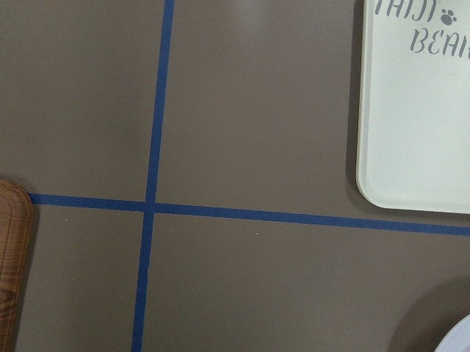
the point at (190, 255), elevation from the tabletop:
0.0 inches
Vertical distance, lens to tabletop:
14.0 inches
